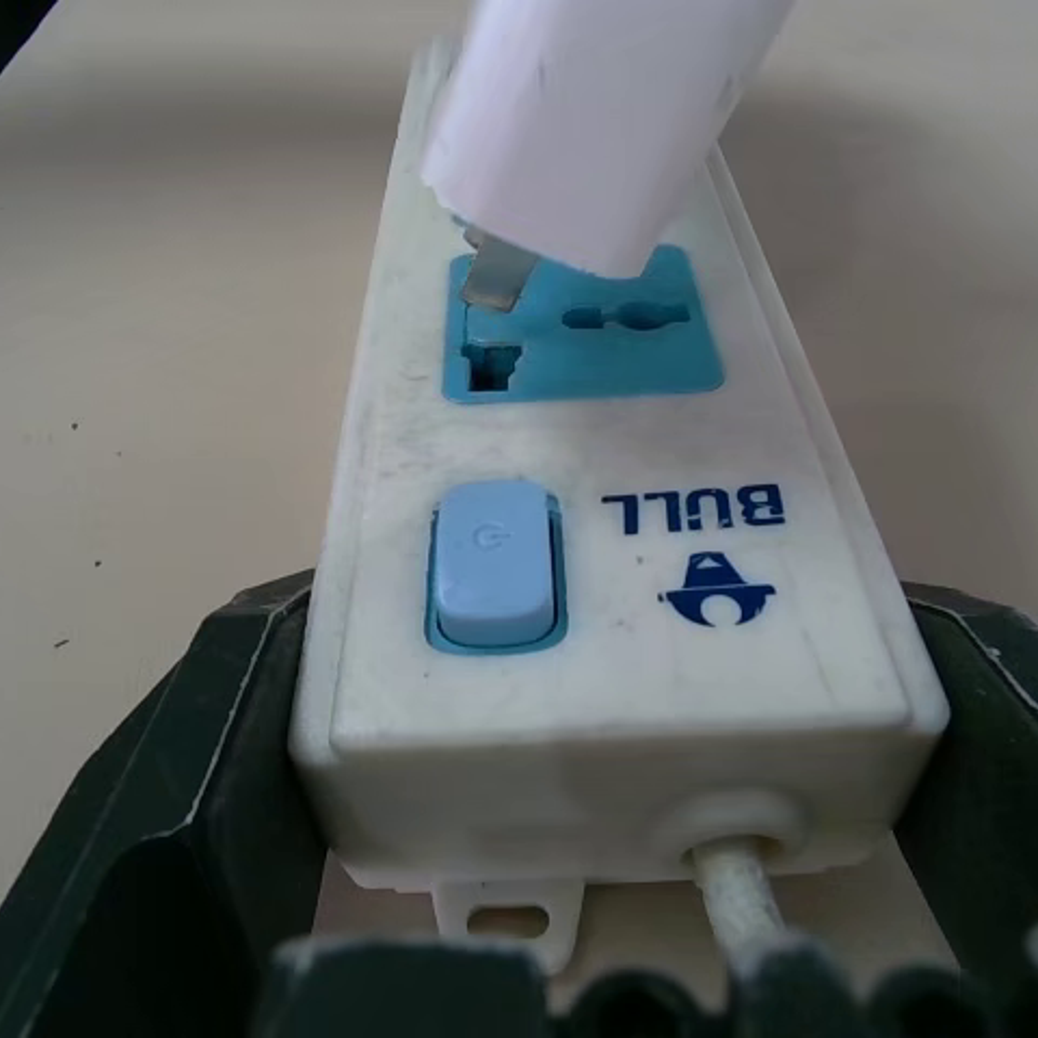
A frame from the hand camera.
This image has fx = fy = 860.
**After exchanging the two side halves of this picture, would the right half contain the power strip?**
No.

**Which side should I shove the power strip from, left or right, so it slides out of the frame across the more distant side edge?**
Right.

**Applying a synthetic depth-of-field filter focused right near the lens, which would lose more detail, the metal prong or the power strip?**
The metal prong.

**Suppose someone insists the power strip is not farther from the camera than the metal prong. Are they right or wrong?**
Right.

